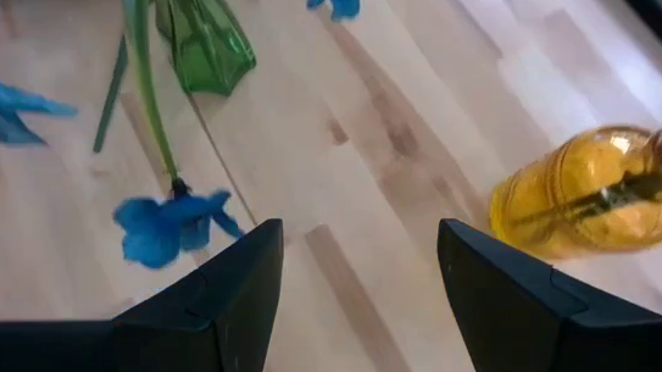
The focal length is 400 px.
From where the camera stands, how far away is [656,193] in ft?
0.543

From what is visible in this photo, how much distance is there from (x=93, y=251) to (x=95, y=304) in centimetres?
3.3

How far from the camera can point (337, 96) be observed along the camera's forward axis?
29.6cm

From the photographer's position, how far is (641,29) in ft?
1.055

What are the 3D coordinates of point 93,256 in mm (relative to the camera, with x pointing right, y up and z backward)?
(-155, -46, -259)

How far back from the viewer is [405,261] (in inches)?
10.54

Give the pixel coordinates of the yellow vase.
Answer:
(591, 194)

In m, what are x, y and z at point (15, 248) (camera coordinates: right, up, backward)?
(-0.206, -0.041, -0.258)

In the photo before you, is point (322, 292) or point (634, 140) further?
point (322, 292)

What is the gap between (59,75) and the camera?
0.948 ft

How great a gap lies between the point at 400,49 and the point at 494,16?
0.088 m

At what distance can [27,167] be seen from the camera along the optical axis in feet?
0.888

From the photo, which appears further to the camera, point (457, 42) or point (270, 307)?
point (457, 42)

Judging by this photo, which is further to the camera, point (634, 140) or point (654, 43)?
point (654, 43)

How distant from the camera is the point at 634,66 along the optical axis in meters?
0.312

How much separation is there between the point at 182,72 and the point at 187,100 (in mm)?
23

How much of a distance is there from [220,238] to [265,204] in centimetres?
3.7

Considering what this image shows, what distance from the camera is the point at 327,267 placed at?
0.264m
